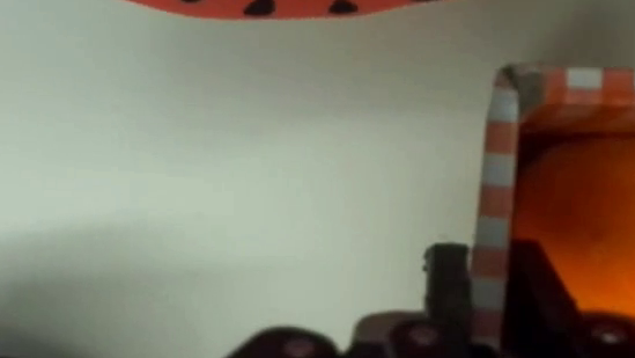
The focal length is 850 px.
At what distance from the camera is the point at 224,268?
280 millimetres

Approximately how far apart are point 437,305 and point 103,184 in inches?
6.61

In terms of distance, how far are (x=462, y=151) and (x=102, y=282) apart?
129 millimetres

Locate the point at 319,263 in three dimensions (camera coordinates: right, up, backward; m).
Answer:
(0.001, -0.027, -0.275)

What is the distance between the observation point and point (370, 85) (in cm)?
25.9

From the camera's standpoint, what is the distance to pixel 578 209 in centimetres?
19.1

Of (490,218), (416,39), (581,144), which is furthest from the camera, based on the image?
(416,39)

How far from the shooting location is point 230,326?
0.935 feet

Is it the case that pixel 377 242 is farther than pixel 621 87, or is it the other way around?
pixel 377 242

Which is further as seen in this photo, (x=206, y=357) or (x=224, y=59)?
(x=206, y=357)

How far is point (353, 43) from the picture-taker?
0.845 feet

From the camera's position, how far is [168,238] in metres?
0.281

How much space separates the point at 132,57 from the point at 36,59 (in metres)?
0.033

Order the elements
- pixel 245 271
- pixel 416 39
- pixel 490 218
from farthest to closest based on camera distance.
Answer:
pixel 245 271 > pixel 416 39 > pixel 490 218

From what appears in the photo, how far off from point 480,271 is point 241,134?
13.0 cm

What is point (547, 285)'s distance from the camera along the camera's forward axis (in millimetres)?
146

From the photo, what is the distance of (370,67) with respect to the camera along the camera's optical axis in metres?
0.258

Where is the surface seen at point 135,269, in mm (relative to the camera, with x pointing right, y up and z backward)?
(-61, -30, -286)

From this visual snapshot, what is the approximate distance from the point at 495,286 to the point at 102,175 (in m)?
0.164

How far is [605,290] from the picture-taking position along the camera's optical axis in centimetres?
18.7

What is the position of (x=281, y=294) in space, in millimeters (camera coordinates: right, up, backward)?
(-12, -38, -279)

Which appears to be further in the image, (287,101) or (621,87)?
(287,101)

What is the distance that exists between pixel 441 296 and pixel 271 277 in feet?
0.459
